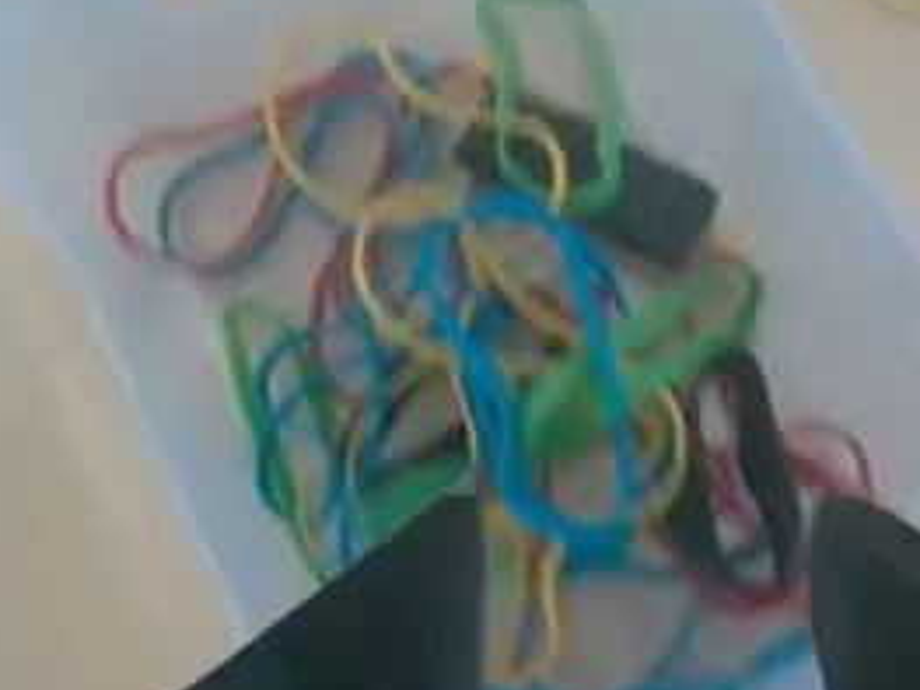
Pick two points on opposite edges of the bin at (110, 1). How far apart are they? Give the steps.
Actual span ~ 18.2 cm
Edge pixels: (193, 519), (848, 142)
Span in pixels = sqrt((848 - 193)**2 + (519 - 142)**2) = 756 px
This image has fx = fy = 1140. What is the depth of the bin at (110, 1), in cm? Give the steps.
Distance from the camera = focal length * actual span / span in pixels = 1140 * 18.2 / 756 = 27.4 cm
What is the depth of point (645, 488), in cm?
23.3
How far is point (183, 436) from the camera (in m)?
0.27
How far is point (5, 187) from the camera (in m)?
0.29
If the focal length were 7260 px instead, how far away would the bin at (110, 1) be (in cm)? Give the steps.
Distance from the camera = focal length * actual span / span in pixels = 7260 * 18.2 / 756 = 174.8 cm
